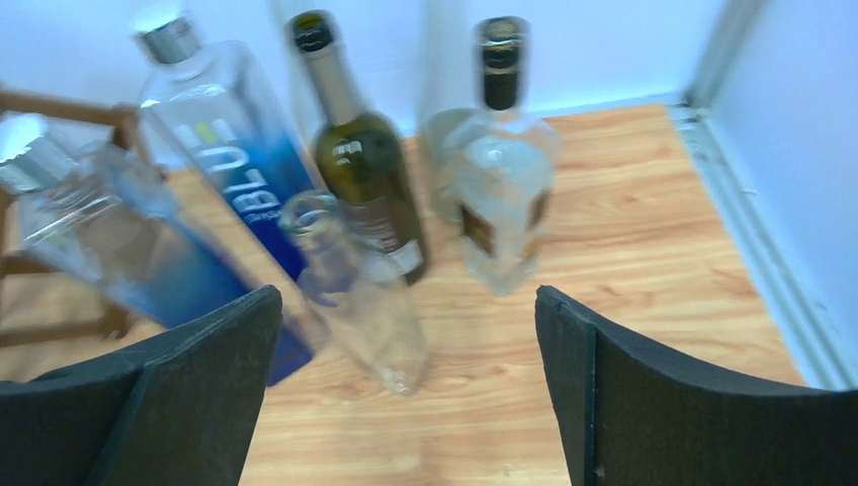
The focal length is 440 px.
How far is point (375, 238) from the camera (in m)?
0.39
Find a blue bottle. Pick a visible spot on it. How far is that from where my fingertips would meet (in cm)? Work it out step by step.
Where the fingertips would meet: pixel (407, 297), depth ≈ 14.9 cm
Blue bottle: pixel (108, 232), depth ≈ 23.5 cm
Ahead = object depth - fingertip depth = 23.5 - 14.9 = 8.6 cm
Right of the fingertips ≈ -16.6 cm
Down from the fingertips ≈ -2.4 cm
Total distance = √(ahead² + right² + down²) = √(8.6² + (-16.6)² + (-2.4)²) = 18.8 cm
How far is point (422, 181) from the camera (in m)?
0.56
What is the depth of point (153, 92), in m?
0.27
